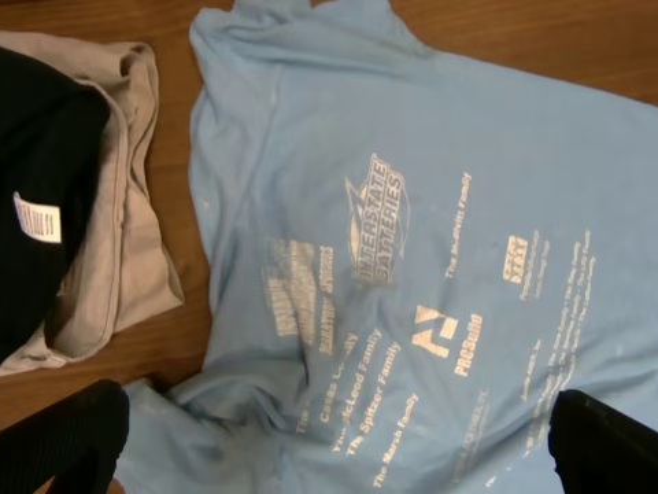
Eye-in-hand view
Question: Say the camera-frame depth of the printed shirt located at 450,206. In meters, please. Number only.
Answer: 0.41

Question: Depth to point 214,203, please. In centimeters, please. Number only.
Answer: 40

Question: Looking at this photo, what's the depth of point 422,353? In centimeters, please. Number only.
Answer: 40

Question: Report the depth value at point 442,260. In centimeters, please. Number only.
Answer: 40

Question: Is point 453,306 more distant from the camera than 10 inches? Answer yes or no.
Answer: Yes.

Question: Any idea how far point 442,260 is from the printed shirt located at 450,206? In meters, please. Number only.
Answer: 0.05

